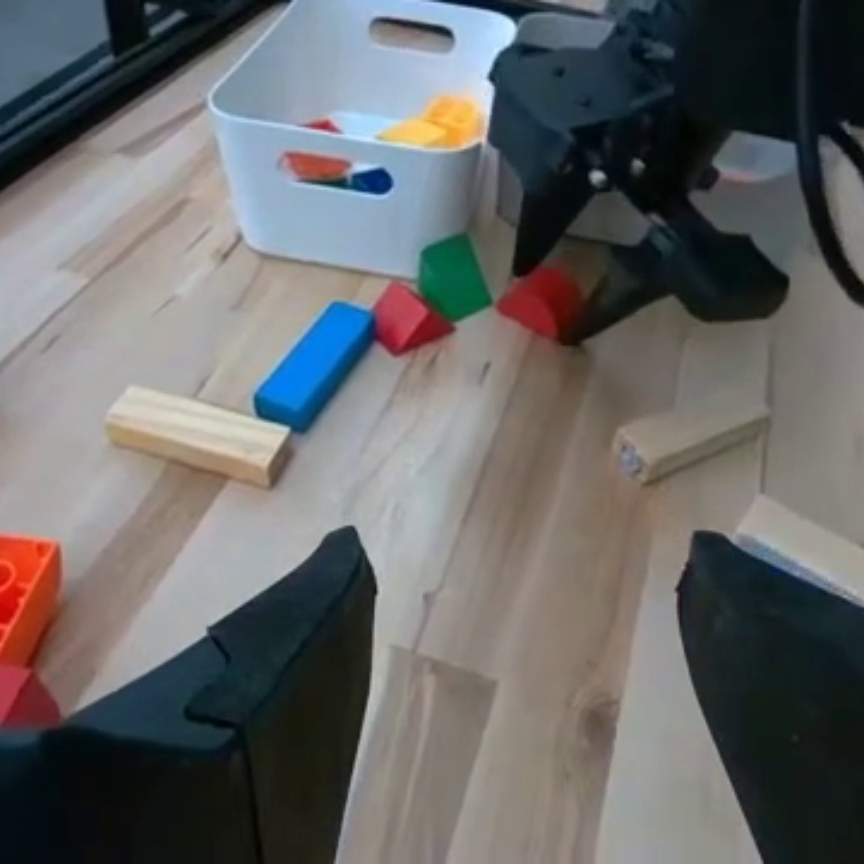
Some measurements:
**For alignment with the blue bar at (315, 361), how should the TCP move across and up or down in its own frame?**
You'd move 7.4 cm left and 3.3 cm down.

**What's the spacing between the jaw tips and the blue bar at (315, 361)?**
26.6 cm from the fingertips.

